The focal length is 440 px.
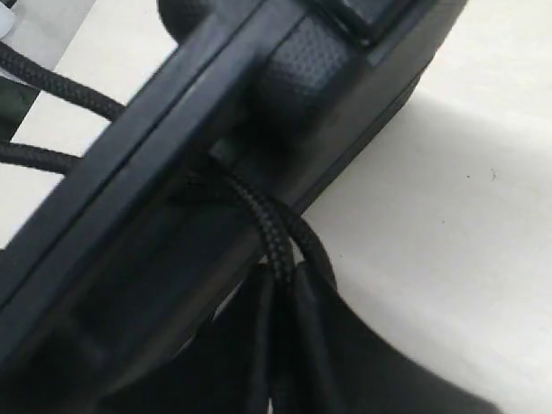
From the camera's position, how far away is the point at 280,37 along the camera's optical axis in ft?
0.297

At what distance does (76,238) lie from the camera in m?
0.095

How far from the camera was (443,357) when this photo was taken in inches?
9.31

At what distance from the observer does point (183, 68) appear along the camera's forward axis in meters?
0.091

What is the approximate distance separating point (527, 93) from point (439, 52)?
0.066 meters

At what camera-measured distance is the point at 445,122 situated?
0.283 meters

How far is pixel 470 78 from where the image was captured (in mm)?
282

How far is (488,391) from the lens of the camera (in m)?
0.221

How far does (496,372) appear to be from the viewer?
22.2 centimetres

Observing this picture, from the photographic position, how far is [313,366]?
7.3 cm

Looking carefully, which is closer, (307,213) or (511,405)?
(511,405)

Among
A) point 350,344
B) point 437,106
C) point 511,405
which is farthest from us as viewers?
point 437,106

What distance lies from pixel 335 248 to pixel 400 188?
56 millimetres

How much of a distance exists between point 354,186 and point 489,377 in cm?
13.4

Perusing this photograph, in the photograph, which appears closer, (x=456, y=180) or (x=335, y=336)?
(x=335, y=336)

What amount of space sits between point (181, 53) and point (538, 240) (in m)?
0.215

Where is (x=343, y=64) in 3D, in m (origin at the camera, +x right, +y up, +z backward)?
(0.014, 0.029, -0.091)

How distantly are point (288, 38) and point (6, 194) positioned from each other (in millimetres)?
552

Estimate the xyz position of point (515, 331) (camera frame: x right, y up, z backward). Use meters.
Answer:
(0.118, -0.061, -0.224)

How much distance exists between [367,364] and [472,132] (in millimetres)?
237

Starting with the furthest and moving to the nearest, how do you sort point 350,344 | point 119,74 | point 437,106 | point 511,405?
point 119,74 > point 437,106 > point 511,405 > point 350,344

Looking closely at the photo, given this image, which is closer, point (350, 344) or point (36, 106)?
point (350, 344)

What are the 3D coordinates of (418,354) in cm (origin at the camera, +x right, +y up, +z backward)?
(7.6, -7.9, -24.3)
